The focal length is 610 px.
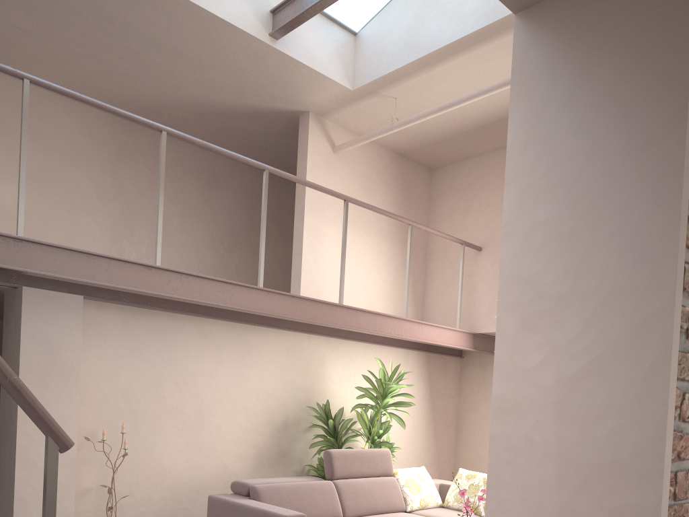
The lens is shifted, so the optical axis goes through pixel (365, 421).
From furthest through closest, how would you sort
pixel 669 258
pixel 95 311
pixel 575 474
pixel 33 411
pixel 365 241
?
pixel 365 241 → pixel 95 311 → pixel 33 411 → pixel 575 474 → pixel 669 258

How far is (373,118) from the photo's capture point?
619 centimetres

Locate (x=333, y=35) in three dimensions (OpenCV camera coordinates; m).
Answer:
(-0.28, -3.46, 5.47)

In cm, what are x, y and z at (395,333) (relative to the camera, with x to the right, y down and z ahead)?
(30, -86, 600)

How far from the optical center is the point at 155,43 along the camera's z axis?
16.7ft

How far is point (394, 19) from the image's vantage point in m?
5.30

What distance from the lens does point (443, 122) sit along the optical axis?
6.19m

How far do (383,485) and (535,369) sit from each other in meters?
4.27

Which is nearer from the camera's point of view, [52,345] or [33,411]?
[33,411]

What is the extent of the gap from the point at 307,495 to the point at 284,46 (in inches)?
147

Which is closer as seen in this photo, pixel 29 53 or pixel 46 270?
pixel 46 270

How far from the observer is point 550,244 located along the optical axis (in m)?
1.30

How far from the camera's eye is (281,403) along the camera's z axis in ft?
19.5

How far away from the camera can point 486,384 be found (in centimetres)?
762

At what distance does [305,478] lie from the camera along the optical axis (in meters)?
5.12

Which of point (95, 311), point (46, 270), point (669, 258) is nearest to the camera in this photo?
point (669, 258)

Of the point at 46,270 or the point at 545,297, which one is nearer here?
the point at 545,297

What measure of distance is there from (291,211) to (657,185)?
24.7ft

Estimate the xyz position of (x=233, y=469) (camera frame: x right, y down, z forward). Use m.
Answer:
(-1.21, 0.44, 5.61)

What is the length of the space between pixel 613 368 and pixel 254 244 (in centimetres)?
715

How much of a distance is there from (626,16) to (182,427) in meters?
4.62

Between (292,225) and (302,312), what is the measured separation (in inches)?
136

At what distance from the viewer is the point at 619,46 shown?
1.21 metres
